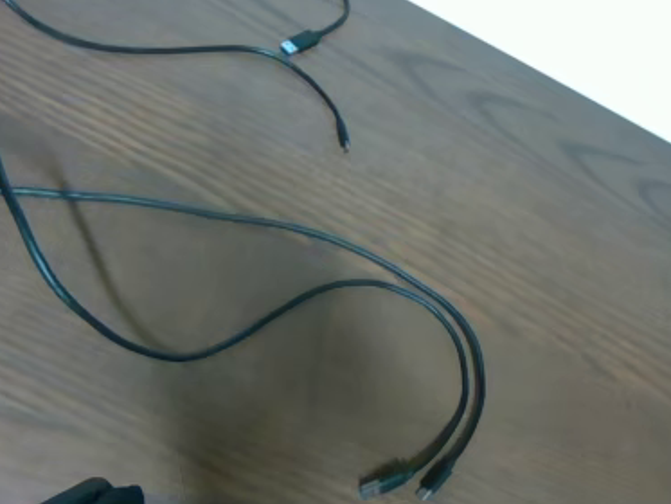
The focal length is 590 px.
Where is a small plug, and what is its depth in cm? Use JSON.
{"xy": [394, 474], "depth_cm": 38.2}
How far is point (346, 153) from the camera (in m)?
0.496
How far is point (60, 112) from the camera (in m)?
0.413
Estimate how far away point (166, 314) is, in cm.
37.6
